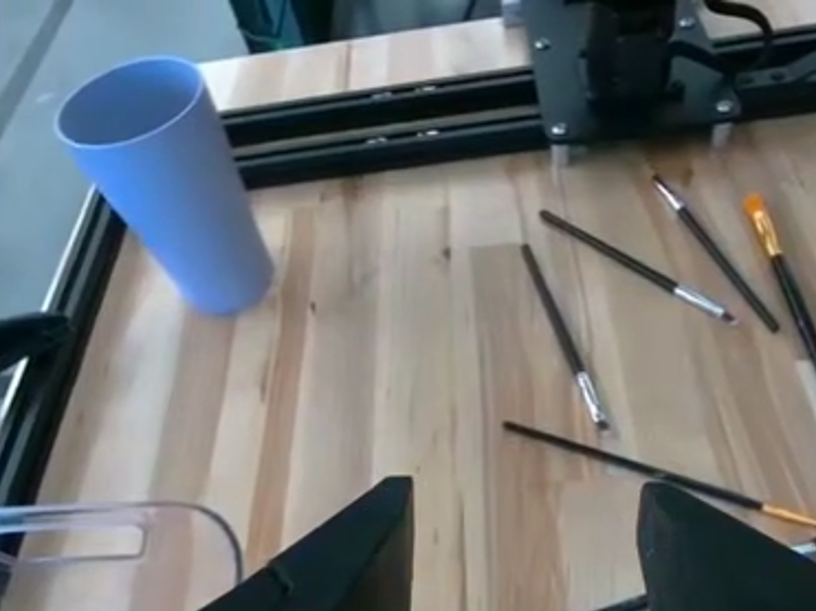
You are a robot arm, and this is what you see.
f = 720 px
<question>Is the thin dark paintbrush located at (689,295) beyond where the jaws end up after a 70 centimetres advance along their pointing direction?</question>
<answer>No.</answer>
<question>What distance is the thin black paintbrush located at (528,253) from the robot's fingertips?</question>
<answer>About 34.3 centimetres from the thin black paintbrush located at (528,253).</answer>
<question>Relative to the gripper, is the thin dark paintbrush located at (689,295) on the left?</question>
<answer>No.</answer>
